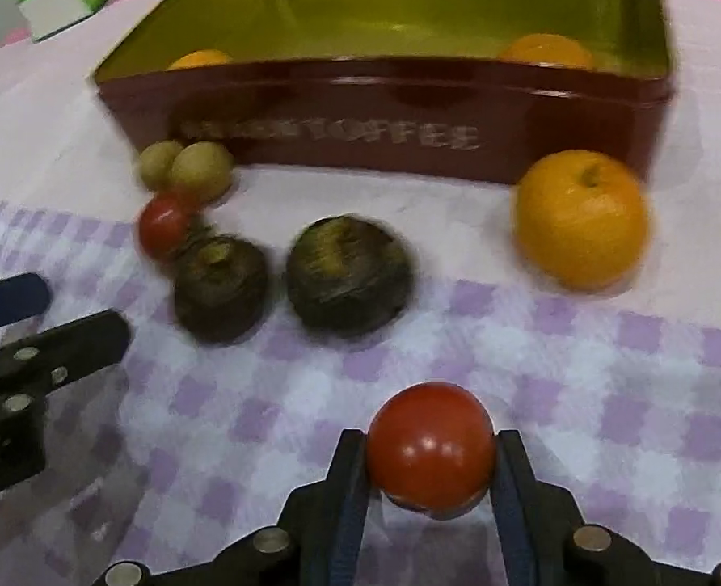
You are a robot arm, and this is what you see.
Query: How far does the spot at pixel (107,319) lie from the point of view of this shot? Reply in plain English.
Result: The camera is 15.6 centimetres from the spot at pixel (107,319).
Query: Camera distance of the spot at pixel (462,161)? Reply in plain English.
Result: Its depth is about 16.2 centimetres.
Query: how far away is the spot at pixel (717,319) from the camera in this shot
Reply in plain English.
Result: The spot at pixel (717,319) sits about 12.2 centimetres away.
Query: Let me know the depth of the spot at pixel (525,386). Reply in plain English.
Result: Looks like 12.8 centimetres.
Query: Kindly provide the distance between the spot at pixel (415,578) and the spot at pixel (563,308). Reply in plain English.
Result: That's roughly 8.5 centimetres.
